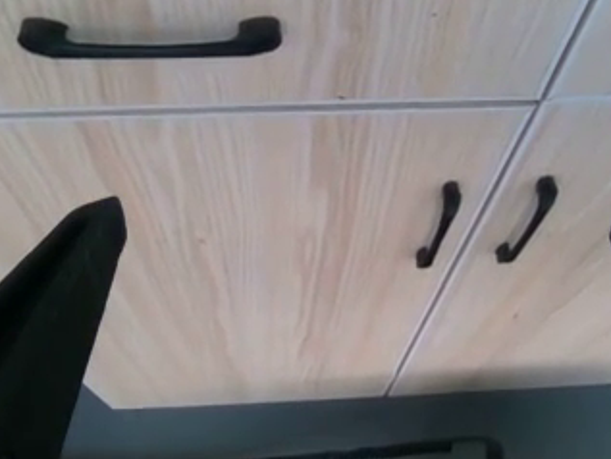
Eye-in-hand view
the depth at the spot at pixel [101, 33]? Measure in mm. ~331 mm.
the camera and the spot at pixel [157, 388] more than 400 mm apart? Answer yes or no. Yes.
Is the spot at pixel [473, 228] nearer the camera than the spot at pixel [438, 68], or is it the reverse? The spot at pixel [438, 68].
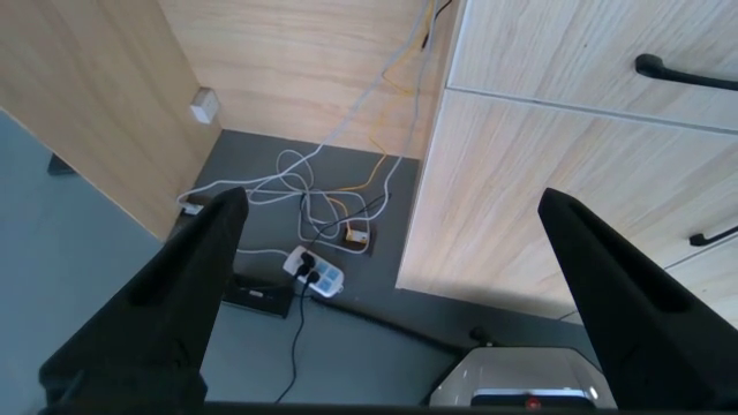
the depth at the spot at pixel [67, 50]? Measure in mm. ~742 mm.
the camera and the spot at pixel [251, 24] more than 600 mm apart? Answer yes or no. Yes.
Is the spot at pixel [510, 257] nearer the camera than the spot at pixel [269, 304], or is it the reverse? The spot at pixel [510, 257].
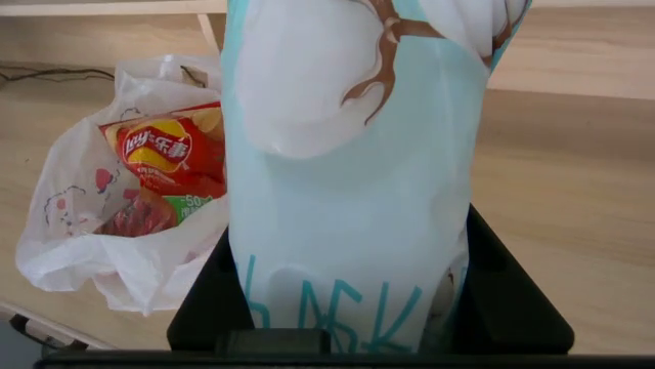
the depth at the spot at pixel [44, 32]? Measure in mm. ~806 mm.
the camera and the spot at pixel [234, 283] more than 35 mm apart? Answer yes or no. Yes.
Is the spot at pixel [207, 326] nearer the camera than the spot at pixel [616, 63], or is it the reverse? The spot at pixel [207, 326].
